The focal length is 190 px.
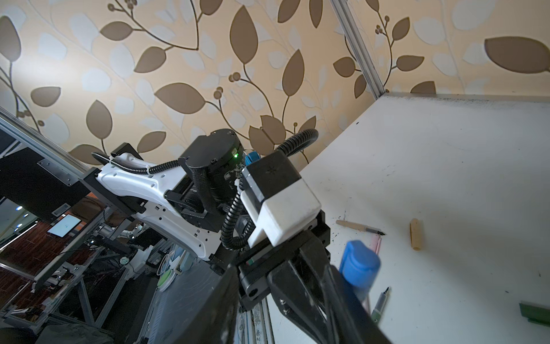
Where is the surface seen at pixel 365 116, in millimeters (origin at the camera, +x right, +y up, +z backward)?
(326, 184, -748)

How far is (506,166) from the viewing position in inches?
13.64

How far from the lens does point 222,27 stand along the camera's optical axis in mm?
630

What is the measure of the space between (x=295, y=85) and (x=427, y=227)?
1.970 feet

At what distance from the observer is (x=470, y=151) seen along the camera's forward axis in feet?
1.331

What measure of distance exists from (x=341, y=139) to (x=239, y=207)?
665mm

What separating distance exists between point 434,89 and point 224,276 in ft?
2.544

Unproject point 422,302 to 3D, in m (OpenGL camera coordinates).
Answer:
(0.218, -0.197, -0.298)

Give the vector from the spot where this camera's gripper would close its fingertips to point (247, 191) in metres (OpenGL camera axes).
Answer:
(-0.023, 0.035, -0.038)

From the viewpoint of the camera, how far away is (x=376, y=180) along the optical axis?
20.20 inches

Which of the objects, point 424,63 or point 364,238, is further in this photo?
point 424,63

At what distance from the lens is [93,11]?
0.540m

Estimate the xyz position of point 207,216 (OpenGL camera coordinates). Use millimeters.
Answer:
(-92, -57, -239)

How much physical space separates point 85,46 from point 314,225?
803 millimetres

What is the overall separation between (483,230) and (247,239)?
1.246 feet

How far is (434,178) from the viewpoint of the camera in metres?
0.416

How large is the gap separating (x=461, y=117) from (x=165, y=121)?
876 millimetres

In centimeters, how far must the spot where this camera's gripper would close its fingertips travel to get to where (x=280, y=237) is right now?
1.9

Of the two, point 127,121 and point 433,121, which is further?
point 127,121

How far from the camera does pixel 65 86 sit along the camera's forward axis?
1.891ft

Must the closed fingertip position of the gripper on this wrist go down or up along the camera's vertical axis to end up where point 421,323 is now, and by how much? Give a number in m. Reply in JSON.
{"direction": "down", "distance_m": 0.167}

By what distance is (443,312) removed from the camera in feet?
0.910

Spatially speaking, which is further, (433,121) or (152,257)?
(152,257)

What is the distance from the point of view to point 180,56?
627 millimetres

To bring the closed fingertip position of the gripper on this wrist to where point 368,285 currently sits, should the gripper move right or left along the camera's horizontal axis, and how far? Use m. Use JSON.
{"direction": "right", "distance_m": 0.033}

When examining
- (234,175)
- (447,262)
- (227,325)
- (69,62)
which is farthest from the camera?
(69,62)

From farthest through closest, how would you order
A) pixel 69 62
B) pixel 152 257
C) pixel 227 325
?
pixel 152 257
pixel 69 62
pixel 227 325
